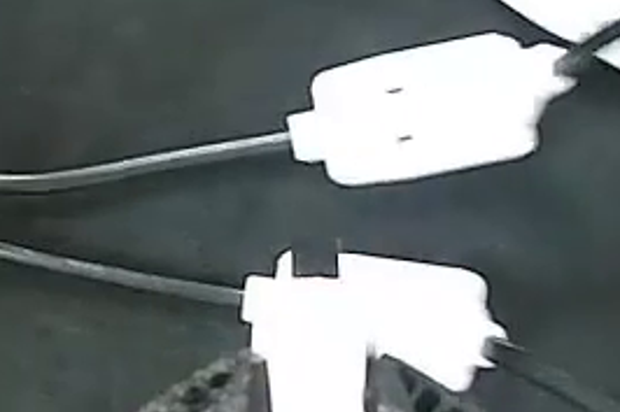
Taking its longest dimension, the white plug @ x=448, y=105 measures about 2.7 inches.
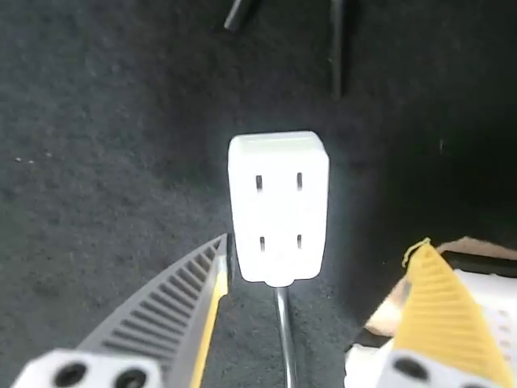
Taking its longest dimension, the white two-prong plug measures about 2.1 inches.
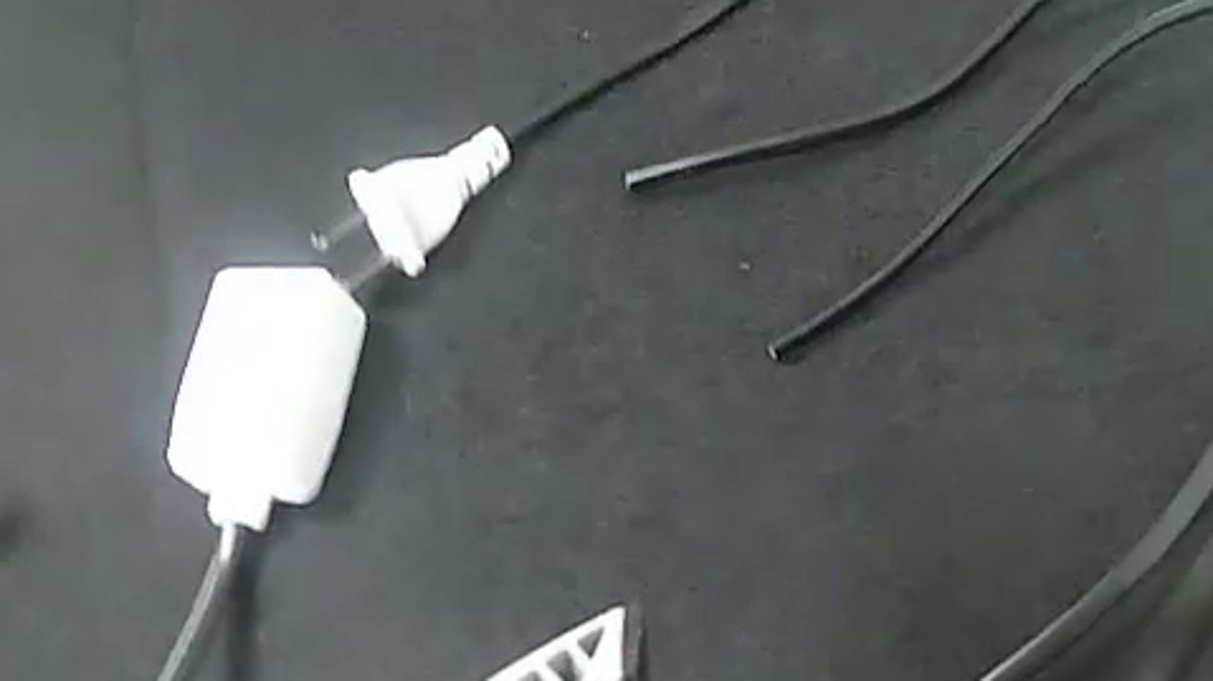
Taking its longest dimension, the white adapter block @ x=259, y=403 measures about 2.3 inches.
